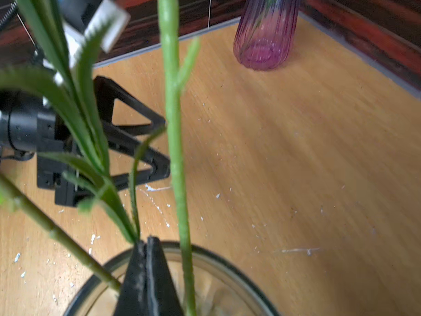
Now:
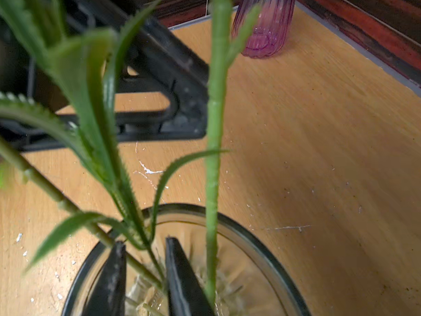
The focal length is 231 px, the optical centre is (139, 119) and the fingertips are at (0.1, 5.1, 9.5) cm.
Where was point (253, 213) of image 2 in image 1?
[259, 234]
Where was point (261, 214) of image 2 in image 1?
[267, 235]
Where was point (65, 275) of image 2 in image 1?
[63, 298]
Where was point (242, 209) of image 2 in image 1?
[247, 229]
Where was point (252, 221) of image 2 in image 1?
[258, 243]
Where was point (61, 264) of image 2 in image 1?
[59, 286]
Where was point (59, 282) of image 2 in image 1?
[56, 306]
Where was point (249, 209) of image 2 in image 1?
[255, 229]
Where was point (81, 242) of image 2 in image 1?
[80, 263]
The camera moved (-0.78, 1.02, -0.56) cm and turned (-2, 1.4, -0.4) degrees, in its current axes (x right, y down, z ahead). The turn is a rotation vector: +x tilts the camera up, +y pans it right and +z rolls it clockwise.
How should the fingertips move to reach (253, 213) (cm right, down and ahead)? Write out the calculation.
Same point in image 1: (259, 234)
Lens distortion: small, but non-square pixels can throw off triangulation
Estimated depth ≈ 30.4 cm
Right of the camera ≈ 14.9 cm
Down from the camera ≈ 11.6 cm
Offset = (right, down, depth) − fingertips = (14.9, 11.6, 30.4) − (0.1, 5.1, 9.5) = (14.8, 6.5, 20.9) cm
Between the fingers? no
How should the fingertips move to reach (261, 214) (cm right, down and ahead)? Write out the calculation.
Same point in image 1: (267, 235)
Lens distortion: small, but non-square pixels can throw off triangulation
Estimated depth ≈ 30.3 cm
Right of the camera ≈ 16.0 cm
Down from the camera ≈ 11.6 cm
Offset = (right, down, depth) − fingertips = (16.0, 11.6, 30.3) − (0.1, 5.1, 9.5) = (15.9, 6.5, 20.8) cm
Between the fingers? no
